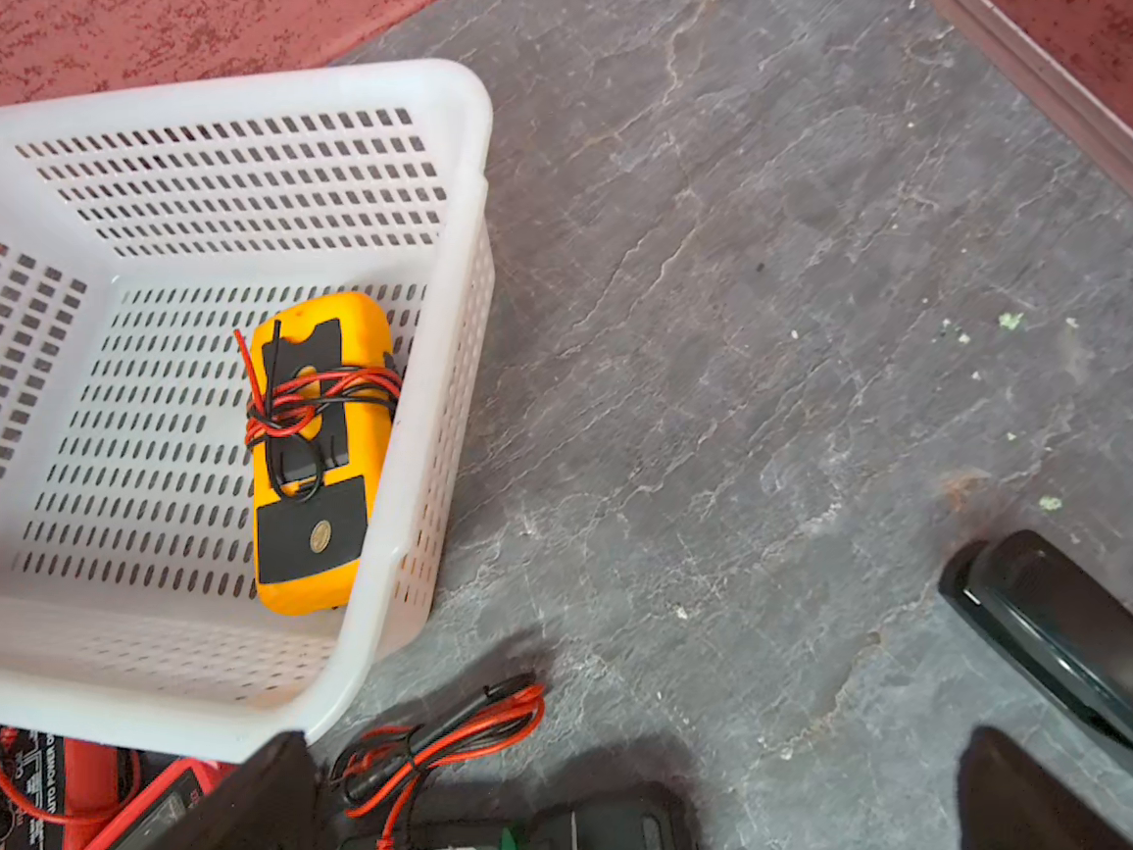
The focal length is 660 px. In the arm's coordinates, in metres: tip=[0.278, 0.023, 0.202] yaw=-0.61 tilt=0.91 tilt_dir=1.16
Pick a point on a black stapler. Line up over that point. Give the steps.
Black stapler: pixel (1112, 676)
Going straight down, the gripper lands at: (745, 740)
Gap right in the image ≈ 0.121 m
Gap up in the image ≈ 0.020 m
Image right, in the arm's axes = (cos(yaw), sin(yaw)) = (cos(-0.61), sin(-0.61)) = (0.820, -0.573)
Image up, in the arm's axes = (-sin(yaw), cos(yaw)) = (0.573, 0.820)
Move = gap right × image right + gap up × image up = 0.121 × (0.820, -0.573) + 0.020 × (0.573, 0.820) = (0.111, -0.053) m
Target = tip + move = (0.278, 0.023) + (0.111, -0.053) = (0.389, -0.030) m
Distance to move = √(0.111² + (-0.053)²) = 0.123 m
Lined up before the move (within 0.02 m)? 0.123 ≥ 0.02, so no
